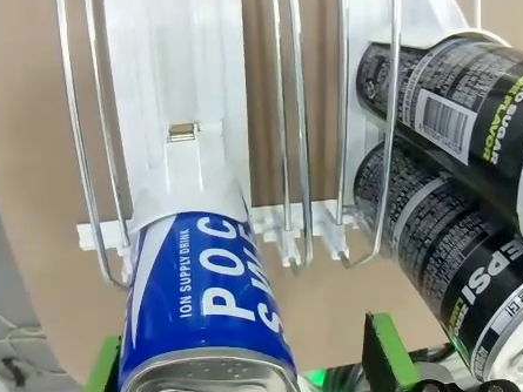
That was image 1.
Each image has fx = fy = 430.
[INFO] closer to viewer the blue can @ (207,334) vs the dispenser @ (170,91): The blue can.
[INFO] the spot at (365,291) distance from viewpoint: 283 mm.
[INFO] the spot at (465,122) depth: 119 mm.
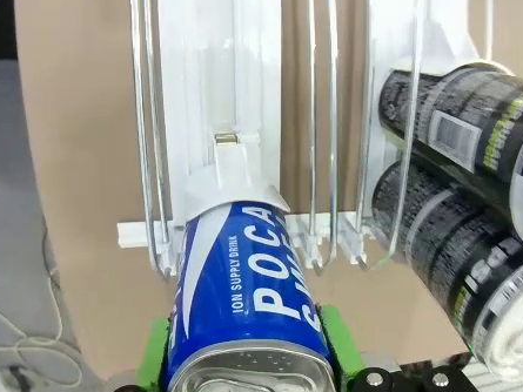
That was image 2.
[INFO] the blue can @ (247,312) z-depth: 111 mm.
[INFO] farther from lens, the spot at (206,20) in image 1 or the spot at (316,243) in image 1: The spot at (316,243) in image 1.
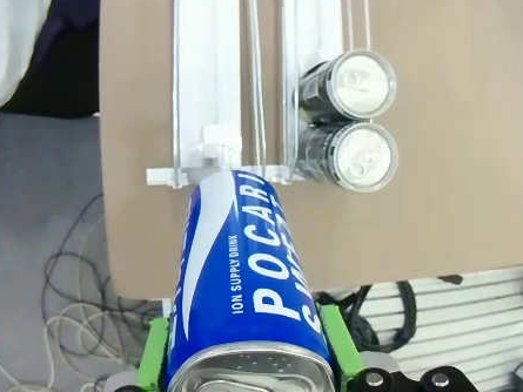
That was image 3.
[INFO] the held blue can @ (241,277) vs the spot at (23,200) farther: The spot at (23,200).
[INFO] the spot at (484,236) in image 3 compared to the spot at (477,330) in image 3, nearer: The spot at (484,236) in image 3.
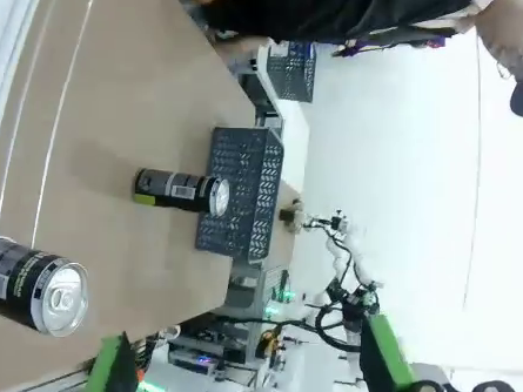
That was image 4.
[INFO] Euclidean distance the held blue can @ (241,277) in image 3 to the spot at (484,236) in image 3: 502 mm.
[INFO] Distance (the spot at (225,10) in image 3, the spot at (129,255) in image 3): 289 mm.
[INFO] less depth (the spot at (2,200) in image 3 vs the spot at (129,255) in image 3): The spot at (129,255) in image 3.
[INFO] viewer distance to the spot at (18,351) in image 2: 1347 mm.
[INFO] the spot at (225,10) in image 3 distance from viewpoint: 430 mm.
